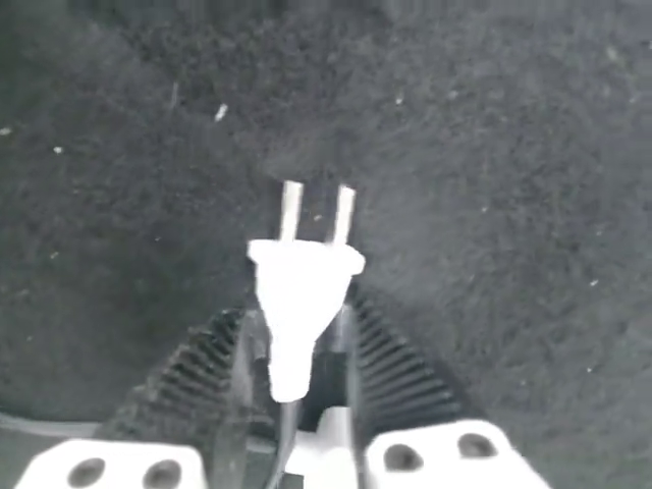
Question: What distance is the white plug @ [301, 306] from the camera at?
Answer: 11.0 cm

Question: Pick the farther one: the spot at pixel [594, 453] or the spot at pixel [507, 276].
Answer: the spot at pixel [594, 453]

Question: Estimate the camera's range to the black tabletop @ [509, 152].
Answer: 10.2 cm

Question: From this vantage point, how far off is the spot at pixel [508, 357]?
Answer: 12.5 cm

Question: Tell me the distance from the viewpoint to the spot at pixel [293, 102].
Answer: 9.7 cm

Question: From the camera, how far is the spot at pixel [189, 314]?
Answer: 11.9 cm

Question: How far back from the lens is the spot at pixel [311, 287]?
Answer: 10.9 cm

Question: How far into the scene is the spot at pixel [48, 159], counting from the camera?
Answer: 10.2 cm

